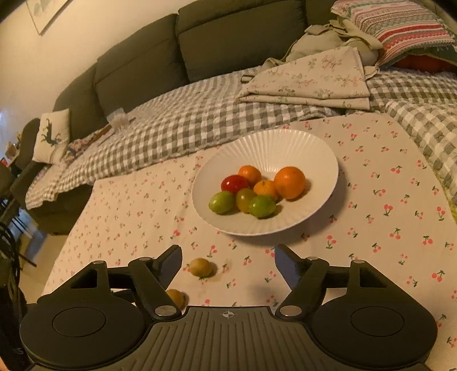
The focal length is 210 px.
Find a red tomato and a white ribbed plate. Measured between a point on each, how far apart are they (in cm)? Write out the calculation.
Red tomato: at (234, 183), depth ≈ 29.3 cm
White ribbed plate: at (268, 149), depth ≈ 35.0 cm
Gap across the image ≈ 8.6 cm
Depth gap = 35.0 − 29.3 = 5.7 cm
Straight-line distance = √(gap across the image² + depth gap²) = √(8.6² + 5.7²) = 10.3 cm
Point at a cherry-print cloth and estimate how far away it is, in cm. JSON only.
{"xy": [386, 214], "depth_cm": 20.9}
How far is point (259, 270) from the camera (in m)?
0.23
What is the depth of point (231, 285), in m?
0.23
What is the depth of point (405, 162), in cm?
22.4
